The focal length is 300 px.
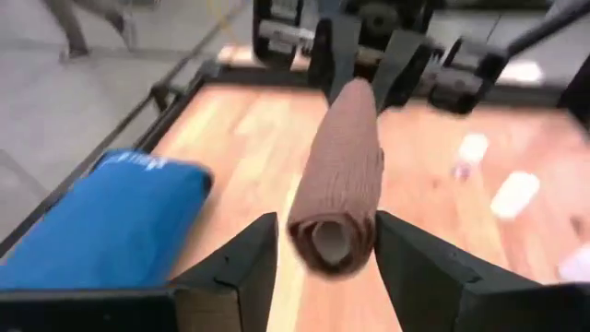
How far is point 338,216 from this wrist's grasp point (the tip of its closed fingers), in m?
0.022

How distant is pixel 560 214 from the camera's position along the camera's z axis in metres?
0.400

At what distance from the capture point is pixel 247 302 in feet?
0.215

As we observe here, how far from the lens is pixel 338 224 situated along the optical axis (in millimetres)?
92

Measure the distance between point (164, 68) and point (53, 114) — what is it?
0.931m

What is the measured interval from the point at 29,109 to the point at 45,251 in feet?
9.123

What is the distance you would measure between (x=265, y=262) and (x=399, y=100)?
0.189 metres

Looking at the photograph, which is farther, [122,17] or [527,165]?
[122,17]

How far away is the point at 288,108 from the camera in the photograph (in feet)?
1.964

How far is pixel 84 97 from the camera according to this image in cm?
239.1

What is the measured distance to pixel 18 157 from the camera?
190.7cm

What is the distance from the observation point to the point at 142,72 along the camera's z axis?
2.641 m

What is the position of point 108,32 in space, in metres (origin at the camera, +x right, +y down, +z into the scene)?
(-2.126, -1.531, 3.319)

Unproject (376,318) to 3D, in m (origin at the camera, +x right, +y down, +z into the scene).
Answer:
(0.084, 0.159, 0.316)

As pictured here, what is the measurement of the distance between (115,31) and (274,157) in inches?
149.71

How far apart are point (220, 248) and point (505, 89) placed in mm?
697

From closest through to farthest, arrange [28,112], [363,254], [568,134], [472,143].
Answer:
[363,254] < [472,143] < [568,134] < [28,112]

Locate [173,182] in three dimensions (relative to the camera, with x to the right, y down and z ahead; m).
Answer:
(-0.152, 0.016, 0.367)

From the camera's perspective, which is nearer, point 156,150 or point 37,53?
point 156,150

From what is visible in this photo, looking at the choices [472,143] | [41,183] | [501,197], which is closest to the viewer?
[501,197]

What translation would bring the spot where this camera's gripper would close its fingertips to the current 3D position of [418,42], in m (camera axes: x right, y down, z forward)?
(0.069, -0.102, 0.086)

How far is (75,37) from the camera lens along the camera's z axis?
3.264 m

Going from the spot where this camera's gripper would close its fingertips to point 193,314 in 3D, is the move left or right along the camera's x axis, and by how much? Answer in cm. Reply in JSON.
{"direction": "left", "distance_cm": 2.4}

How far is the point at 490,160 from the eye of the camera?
47.6 centimetres

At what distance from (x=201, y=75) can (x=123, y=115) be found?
6.151 feet

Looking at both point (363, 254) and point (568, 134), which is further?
point (568, 134)

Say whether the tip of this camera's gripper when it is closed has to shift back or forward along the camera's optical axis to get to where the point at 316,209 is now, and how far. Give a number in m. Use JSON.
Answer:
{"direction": "back", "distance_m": 0.019}
